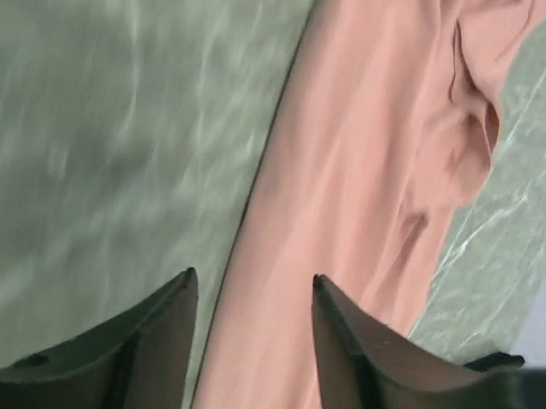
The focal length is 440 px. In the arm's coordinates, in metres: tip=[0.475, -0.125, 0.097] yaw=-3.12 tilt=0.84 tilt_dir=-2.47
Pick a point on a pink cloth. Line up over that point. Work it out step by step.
Pink cloth: at (386, 131)
Spot straight below the gripper: (142, 213)
Error right in the image ≈ 0.169 m
Error up in the image ≈ 0.020 m
Image right, in the arm's axes = (cos(yaw), sin(yaw)) = (cos(-3.12), sin(-3.12)) = (-1.000, -0.022)
Image up, in the arm's axes = (-sin(yaw), cos(yaw)) = (0.022, -1.000)
Move = error right × image right + error up × image up = 0.169 × (-1.000, -0.022) + 0.020 × (0.022, -1.000) = (-0.169, -0.024) m
Goal = tip + move = (0.475, -0.125) + (-0.169, -0.024) = (0.306, -0.149) m
Length of the move = √((-0.169)² + (-0.024)²) = 0.171 m
Already lined up (within 0.02 m)? 0.171 ≥ 0.02, so no
